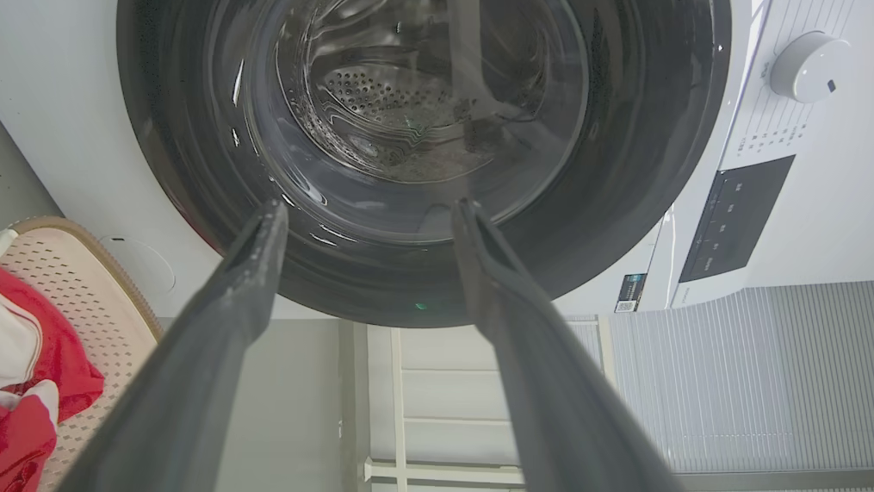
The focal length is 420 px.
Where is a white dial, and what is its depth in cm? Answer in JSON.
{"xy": [806, 67], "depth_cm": 34.5}
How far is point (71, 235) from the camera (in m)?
0.426
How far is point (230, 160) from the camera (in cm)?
42.5
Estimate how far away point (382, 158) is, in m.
0.492
